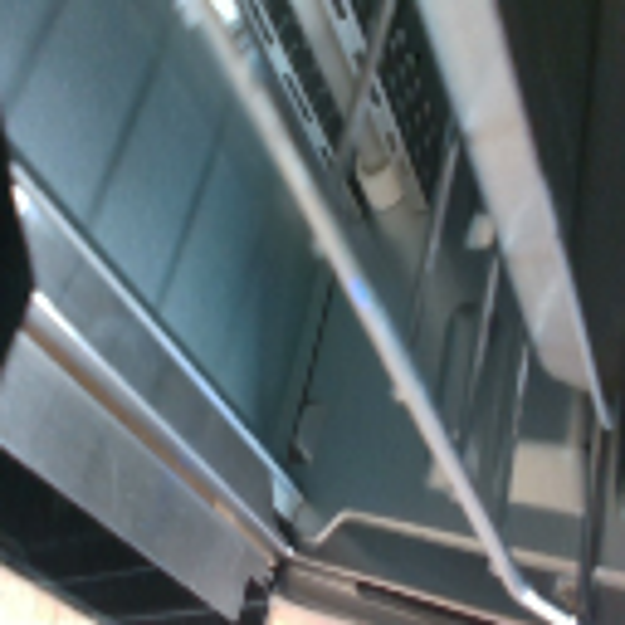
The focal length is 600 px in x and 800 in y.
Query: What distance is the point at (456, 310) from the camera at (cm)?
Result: The point at (456, 310) sits about 17.5 centimetres away.
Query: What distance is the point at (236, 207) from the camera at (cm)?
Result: The point at (236, 207) sits about 16.7 centimetres away.
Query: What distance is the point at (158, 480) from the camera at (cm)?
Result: The point at (158, 480) sits about 14.0 centimetres away.
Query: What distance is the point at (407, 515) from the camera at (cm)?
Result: The point at (407, 515) sits about 15.8 centimetres away.
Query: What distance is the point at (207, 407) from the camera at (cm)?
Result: The point at (207, 407) sits about 14.6 centimetres away.
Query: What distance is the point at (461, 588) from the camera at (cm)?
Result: The point at (461, 588) sits about 14.8 centimetres away.
